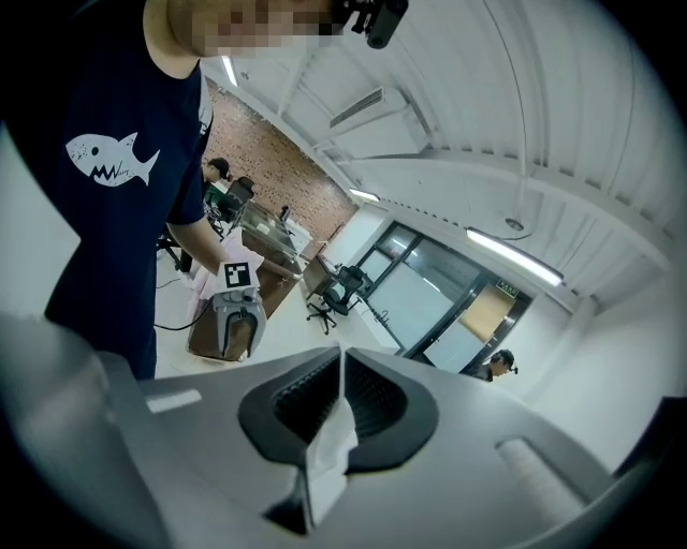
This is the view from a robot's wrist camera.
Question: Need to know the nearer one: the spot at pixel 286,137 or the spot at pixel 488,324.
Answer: spot at pixel 488,324

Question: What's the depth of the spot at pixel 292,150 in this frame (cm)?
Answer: 331

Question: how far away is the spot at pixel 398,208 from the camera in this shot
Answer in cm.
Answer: 369

